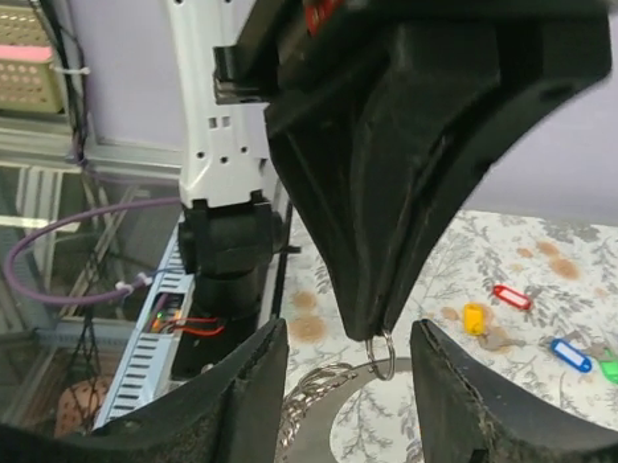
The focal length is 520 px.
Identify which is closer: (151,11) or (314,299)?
(314,299)

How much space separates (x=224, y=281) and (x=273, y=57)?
1.188ft

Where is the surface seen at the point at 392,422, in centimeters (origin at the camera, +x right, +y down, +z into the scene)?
(7.5, 17.3, 45.5)

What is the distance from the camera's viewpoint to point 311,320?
0.546 m

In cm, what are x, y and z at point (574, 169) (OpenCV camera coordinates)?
(40.5, -9.4, 76.3)

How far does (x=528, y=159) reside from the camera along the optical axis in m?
0.758

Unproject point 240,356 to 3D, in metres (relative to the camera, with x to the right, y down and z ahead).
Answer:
(-0.015, 0.027, 0.112)

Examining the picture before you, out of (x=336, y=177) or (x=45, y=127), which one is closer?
(x=336, y=177)

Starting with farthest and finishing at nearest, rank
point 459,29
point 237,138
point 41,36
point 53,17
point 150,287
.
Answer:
point 41,36
point 53,17
point 150,287
point 237,138
point 459,29

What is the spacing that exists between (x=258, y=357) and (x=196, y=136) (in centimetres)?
32.1

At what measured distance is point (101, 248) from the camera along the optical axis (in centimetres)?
62.5

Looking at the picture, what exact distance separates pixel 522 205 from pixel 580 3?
76.1 centimetres

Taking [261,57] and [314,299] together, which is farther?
[314,299]

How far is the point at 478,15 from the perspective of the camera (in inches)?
3.75

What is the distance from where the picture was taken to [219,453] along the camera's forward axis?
71 millimetres

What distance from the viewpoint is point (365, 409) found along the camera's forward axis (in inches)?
18.26

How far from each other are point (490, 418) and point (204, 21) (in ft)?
1.202

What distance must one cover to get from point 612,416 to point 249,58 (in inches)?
19.90

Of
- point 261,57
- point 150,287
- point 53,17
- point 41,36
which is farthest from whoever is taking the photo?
point 41,36

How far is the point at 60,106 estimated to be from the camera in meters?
0.820

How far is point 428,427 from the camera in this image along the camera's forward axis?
107 mm

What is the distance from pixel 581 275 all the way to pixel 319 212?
58.1 centimetres

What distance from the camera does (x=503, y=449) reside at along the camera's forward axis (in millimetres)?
59
